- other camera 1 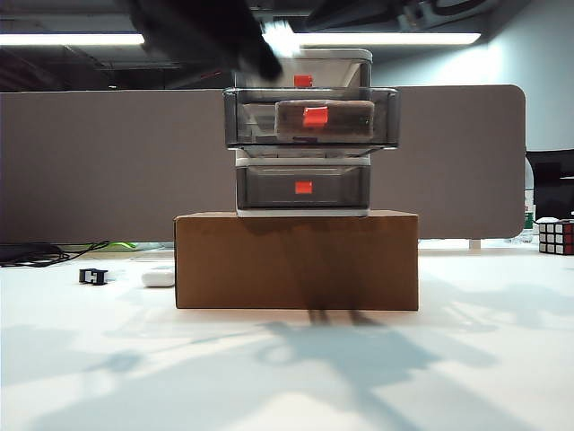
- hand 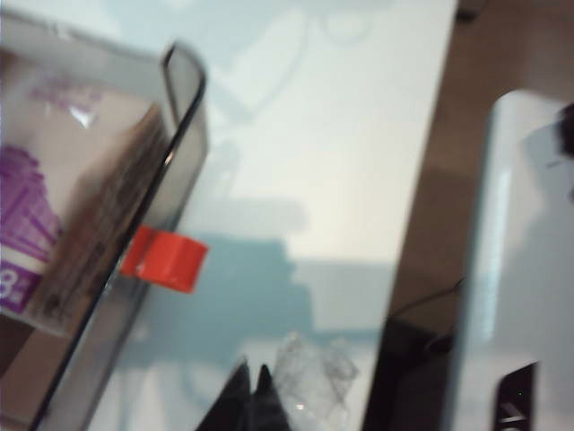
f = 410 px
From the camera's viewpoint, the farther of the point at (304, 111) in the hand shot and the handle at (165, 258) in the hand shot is the point at (304, 111) in the hand shot.
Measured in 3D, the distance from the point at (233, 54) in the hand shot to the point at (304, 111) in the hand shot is 9.0 centimetres.
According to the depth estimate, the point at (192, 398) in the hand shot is 25.4 centimetres from the camera.
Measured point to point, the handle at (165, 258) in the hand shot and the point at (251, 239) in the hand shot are 18.1 centimetres apart.
